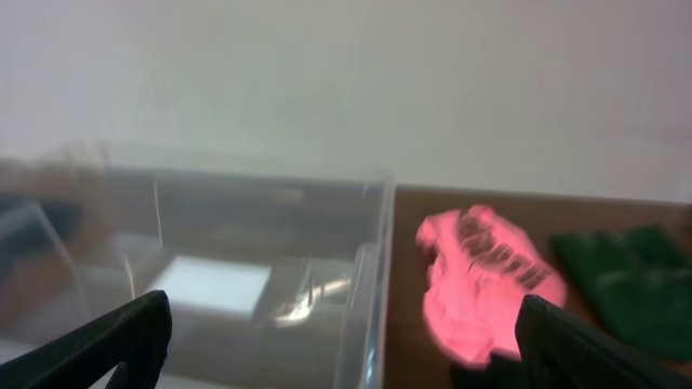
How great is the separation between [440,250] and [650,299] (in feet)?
0.699

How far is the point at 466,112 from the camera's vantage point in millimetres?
578

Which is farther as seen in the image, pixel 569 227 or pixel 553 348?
pixel 569 227

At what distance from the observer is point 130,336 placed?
0.078m

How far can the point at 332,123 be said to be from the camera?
23.83 inches

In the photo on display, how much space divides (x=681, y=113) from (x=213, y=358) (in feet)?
2.432

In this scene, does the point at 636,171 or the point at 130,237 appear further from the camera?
the point at 636,171

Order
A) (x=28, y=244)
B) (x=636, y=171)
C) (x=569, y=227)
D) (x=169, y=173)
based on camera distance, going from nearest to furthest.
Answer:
(x=169, y=173), (x=28, y=244), (x=569, y=227), (x=636, y=171)

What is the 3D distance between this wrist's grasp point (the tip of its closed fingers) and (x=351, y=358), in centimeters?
26.0

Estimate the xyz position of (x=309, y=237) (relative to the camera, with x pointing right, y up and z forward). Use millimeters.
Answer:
(-40, -54, 427)

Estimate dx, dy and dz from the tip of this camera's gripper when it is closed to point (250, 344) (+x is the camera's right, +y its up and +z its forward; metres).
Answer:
(-0.089, -0.110, 0.241)

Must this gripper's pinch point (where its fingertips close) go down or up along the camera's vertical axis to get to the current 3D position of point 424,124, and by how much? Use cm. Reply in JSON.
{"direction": "up", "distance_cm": 15.0}

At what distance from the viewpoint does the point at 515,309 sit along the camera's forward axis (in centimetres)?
33.8

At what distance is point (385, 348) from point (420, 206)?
29.1cm

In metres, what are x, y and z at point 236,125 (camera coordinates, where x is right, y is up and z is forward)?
(-0.190, 0.120, 0.625)

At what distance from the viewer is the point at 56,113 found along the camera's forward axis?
0.652m

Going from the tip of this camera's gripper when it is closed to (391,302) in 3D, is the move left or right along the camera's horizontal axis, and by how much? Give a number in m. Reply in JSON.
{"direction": "right", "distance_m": 0.055}

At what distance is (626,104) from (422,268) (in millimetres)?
433

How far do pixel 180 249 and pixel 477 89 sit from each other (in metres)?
0.501

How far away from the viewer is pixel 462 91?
0.564 metres

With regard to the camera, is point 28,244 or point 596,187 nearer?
point 28,244

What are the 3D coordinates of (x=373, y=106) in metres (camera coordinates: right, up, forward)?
(0.051, 0.145, 0.586)

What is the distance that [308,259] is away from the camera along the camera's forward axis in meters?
0.439

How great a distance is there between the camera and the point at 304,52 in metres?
0.559

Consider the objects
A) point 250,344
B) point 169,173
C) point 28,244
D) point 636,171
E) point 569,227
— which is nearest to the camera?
point 250,344

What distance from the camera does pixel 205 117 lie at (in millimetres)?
624

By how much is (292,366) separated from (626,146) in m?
0.625
